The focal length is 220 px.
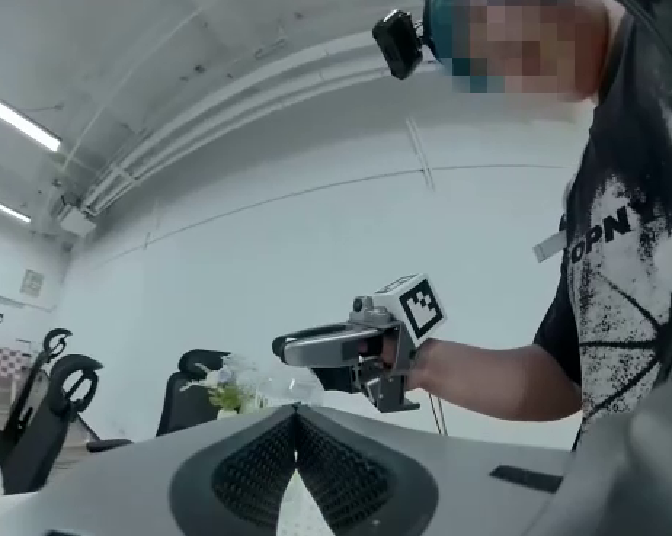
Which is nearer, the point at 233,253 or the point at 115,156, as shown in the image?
the point at 233,253

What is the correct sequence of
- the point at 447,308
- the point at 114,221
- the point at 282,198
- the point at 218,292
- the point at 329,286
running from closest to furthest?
the point at 447,308 < the point at 329,286 < the point at 218,292 < the point at 282,198 < the point at 114,221

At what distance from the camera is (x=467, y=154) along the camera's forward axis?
1.204 metres

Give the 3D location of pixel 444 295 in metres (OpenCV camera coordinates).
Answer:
(0.485, 0.113, 0.958)

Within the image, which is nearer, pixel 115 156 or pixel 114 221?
pixel 115 156

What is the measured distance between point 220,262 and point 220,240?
186 millimetres

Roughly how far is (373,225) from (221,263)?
0.990 meters

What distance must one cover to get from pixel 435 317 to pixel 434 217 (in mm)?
998

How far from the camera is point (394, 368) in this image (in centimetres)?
21.8

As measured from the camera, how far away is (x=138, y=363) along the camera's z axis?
1233 millimetres

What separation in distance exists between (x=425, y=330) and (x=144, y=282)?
2.270 m

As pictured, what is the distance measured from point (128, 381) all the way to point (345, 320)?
191.8 cm

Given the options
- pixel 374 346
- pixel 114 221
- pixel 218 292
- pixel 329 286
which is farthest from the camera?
pixel 114 221

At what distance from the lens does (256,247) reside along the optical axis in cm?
132.1

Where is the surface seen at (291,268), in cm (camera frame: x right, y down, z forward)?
(-24.3, -0.2, 119.9)

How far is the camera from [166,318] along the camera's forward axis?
4.319 feet

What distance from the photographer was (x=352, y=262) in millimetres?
1125

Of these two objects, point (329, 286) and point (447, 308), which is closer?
point (447, 308)

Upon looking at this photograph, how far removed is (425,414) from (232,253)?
1.405m

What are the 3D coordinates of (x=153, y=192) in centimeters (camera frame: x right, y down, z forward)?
(-223.6, -105.2, 216.7)

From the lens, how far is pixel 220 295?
1.255 metres

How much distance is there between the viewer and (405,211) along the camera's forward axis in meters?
1.164

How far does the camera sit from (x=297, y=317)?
1.080 m
